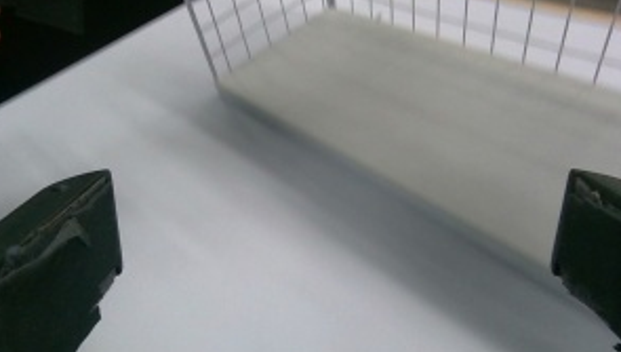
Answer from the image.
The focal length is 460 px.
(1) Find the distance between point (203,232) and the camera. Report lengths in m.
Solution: Roughly 0.311 metres.
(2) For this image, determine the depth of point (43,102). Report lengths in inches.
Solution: Point (43,102) sits about 18.3 inches away.
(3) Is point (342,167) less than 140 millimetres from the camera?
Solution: No.
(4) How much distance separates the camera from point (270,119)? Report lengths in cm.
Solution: 36.4 centimetres.
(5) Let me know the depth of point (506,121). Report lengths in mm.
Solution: Depth: 312 millimetres.
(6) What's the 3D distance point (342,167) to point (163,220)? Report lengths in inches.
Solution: roughly 5.3 inches
